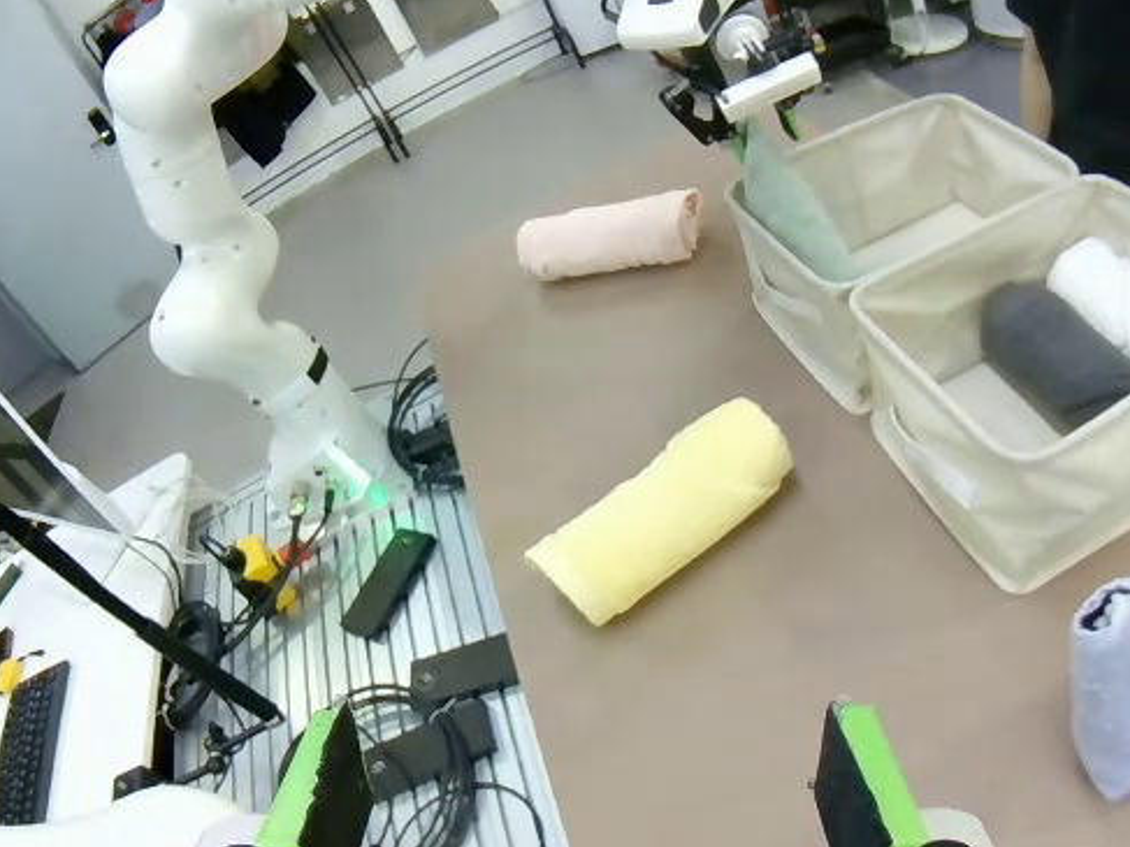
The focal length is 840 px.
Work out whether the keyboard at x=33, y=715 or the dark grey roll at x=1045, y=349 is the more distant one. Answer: the keyboard
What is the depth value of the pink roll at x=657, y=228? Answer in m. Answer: 0.920 metres
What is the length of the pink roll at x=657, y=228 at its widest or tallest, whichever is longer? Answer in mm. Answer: 217 millimetres
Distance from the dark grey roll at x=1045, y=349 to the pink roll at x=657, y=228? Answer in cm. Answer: 47.5 centimetres
